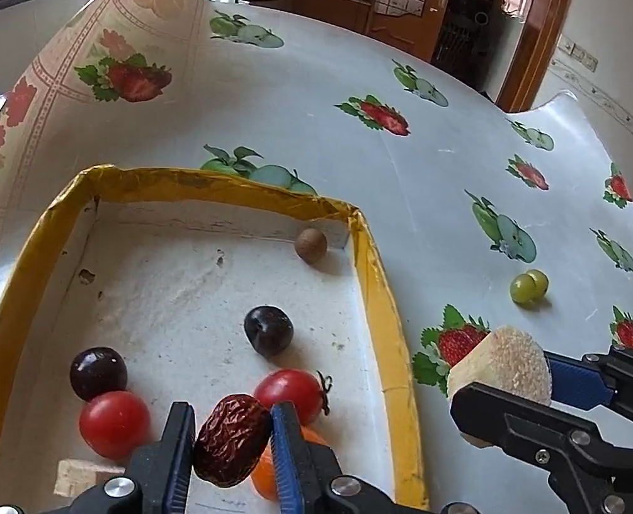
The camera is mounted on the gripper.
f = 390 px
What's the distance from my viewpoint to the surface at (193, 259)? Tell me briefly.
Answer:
The estimated depth of the surface at (193, 259) from the camera is 9.3 inches.
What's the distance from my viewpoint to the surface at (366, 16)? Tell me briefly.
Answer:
The estimated depth of the surface at (366, 16) from the camera is 73.6 inches.
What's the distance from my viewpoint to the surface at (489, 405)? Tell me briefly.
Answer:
The estimated depth of the surface at (489, 405) from the camera is 4.6 inches.
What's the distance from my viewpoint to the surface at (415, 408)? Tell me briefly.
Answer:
The estimated depth of the surface at (415, 408) from the camera is 6.4 inches.
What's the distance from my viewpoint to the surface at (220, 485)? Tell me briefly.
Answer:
The estimated depth of the surface at (220, 485) from the camera is 3.8 inches.
